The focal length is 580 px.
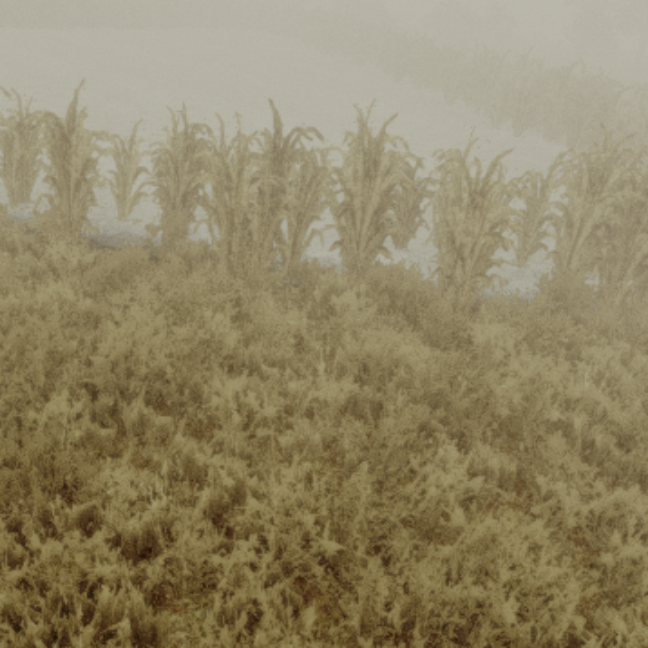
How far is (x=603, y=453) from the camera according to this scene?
201 inches

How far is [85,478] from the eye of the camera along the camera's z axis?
350 cm

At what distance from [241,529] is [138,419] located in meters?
1.26

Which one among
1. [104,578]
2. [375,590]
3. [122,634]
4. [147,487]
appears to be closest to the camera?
[122,634]

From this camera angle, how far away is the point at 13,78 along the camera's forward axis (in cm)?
1632

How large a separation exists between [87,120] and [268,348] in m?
11.3

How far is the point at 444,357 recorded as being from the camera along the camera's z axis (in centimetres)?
471

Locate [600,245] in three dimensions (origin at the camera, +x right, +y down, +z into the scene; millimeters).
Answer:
(3243, -1013, 7499)

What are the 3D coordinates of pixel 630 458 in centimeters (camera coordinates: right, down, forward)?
(227, 97, 504)

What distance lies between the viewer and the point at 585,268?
7.69m

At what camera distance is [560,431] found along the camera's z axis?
16.2 ft

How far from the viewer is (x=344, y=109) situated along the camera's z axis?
17.8 m

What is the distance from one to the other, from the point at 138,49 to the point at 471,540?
26.3m

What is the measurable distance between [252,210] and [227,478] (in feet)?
10.9

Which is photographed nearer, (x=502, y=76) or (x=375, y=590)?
(x=375, y=590)

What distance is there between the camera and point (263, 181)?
608 centimetres

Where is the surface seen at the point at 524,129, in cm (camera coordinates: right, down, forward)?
(530, -534, 1607)

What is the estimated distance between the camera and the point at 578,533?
459 cm

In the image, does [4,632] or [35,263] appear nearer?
[4,632]

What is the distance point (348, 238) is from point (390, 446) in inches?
136

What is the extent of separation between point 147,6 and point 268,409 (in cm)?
3057

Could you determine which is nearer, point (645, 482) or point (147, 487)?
point (147, 487)

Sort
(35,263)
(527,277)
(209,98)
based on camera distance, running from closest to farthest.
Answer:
(35,263)
(527,277)
(209,98)
